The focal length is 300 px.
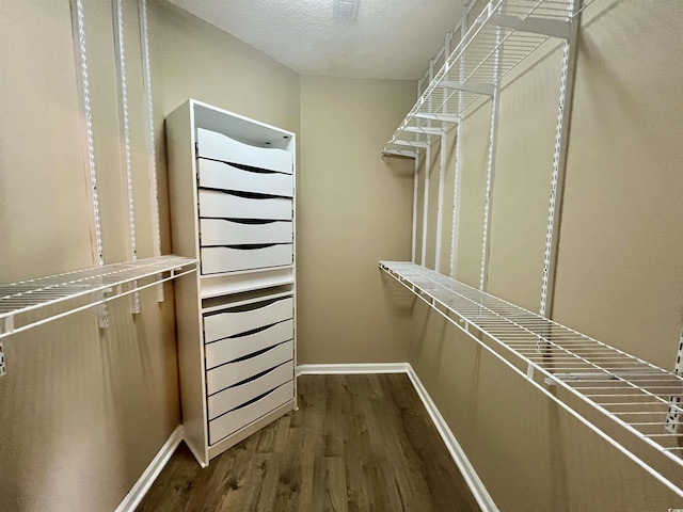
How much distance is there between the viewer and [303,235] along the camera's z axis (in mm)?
2479

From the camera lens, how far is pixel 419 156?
7.98ft

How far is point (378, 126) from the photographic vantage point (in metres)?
2.46

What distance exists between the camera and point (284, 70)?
7.32ft

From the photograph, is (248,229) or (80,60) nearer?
(80,60)

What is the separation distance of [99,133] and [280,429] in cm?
184

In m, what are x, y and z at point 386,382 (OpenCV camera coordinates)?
(0.37, 1.04, 2.52)

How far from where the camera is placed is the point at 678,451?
0.61m

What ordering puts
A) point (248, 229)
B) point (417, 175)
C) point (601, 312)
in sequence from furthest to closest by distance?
point (417, 175), point (248, 229), point (601, 312)

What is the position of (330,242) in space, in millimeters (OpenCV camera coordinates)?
(-92, -110, 2516)

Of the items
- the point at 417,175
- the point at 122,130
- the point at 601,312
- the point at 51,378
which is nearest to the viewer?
the point at 601,312

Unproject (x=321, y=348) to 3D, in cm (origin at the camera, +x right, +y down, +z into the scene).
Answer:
(-17, 79, 262)

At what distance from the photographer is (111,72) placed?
1.29 meters

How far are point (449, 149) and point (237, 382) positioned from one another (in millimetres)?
1866

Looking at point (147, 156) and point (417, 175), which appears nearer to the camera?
point (147, 156)

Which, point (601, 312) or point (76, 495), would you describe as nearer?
point (601, 312)

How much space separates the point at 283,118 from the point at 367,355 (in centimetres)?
204

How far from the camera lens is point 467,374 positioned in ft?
5.21

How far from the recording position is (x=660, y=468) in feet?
2.11

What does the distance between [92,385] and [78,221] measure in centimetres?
62

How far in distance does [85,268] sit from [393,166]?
82.6 inches

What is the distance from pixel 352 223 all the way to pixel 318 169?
0.52m

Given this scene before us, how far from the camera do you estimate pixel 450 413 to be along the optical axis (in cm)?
181
